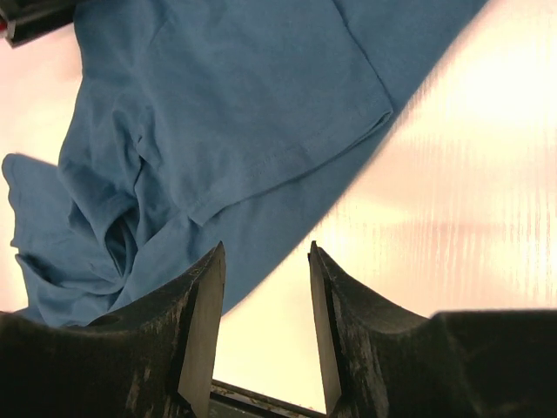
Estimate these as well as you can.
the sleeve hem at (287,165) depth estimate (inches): 9.9
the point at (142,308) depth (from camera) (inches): 3.4
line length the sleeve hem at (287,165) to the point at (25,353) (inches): 8.7
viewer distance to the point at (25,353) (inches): 1.5
